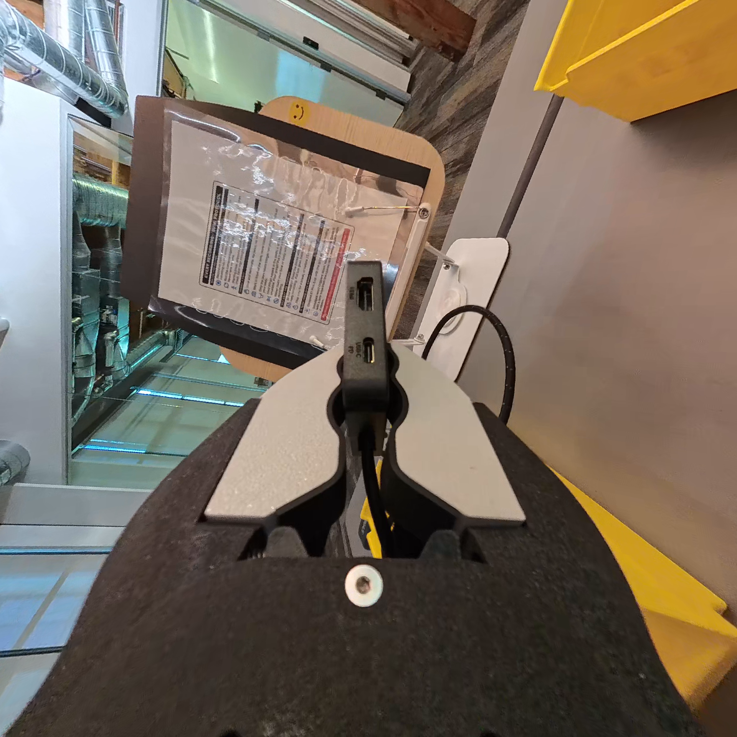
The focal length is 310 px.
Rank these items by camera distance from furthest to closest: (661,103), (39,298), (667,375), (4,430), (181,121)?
(4,430), (39,298), (181,121), (661,103), (667,375)

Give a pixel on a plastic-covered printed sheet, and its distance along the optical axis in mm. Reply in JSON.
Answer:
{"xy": [275, 239], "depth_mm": 389}

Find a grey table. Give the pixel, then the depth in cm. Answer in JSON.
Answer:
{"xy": [638, 319], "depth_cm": 25.5}

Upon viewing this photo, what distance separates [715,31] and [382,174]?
0.854 feet

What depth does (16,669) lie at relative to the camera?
1.925 meters

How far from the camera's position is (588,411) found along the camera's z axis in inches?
10.93

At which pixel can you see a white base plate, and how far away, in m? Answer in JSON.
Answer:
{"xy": [474, 287], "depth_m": 0.463}

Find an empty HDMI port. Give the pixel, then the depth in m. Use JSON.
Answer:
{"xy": [365, 294], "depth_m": 0.113}

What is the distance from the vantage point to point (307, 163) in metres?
0.363

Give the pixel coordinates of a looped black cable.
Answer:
[510,359]

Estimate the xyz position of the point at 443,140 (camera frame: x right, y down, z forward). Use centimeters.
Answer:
(57.7, -176.3, 238.9)

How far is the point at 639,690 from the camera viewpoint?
0.043 m

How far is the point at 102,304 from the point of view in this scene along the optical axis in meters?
3.589

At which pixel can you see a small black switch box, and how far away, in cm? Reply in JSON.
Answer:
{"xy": [365, 327], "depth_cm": 10.4}

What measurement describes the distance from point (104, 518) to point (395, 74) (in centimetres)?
526.6

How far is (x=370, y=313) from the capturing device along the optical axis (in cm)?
10.7

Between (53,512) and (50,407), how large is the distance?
95.3cm

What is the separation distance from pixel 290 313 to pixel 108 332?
170.77 inches

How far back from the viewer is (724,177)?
0.725 ft

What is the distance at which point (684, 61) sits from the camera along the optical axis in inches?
8.20

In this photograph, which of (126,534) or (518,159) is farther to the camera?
(518,159)

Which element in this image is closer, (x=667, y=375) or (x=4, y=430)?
(x=667, y=375)

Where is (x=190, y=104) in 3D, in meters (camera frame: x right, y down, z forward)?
(-0.201, -0.297, 0.348)
